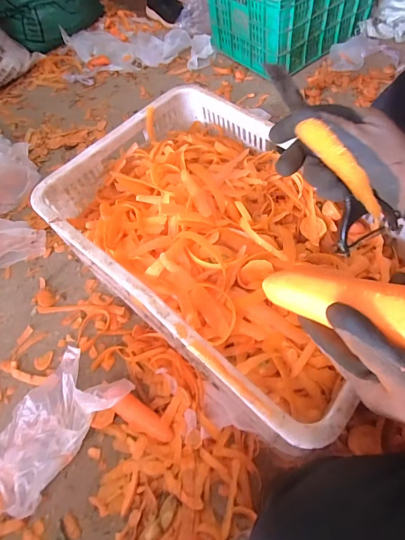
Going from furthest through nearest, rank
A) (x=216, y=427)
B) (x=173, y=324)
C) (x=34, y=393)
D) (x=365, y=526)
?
1. (x=34, y=393)
2. (x=216, y=427)
3. (x=173, y=324)
4. (x=365, y=526)

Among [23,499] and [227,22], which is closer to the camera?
[23,499]

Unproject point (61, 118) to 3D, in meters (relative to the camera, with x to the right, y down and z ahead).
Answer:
(-0.426, -0.470, 1.057)

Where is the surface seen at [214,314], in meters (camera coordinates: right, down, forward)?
(0.019, 0.046, 0.491)

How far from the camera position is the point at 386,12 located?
1.018 metres

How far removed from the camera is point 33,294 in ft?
2.668

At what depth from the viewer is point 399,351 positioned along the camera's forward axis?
265 millimetres

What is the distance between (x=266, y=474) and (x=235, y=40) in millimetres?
1088

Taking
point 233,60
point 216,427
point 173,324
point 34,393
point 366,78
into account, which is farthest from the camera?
point 233,60

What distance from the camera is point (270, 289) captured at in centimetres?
35.5

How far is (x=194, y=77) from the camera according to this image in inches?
41.81

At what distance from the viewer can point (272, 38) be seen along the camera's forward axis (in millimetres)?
881

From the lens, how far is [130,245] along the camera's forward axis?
0.533 metres

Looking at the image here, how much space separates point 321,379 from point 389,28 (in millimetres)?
1164

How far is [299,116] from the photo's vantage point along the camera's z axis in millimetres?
284

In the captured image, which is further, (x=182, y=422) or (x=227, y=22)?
(x=227, y=22)

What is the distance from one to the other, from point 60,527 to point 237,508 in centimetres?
25.3

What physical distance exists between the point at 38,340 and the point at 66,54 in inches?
40.03

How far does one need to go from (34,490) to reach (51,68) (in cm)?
118.6

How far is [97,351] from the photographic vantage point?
28.82 inches

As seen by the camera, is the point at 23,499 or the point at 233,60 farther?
the point at 233,60

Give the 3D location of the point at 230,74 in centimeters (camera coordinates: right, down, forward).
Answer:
(9.2, -63.5, 104.8)

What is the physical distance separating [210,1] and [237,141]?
0.669 metres
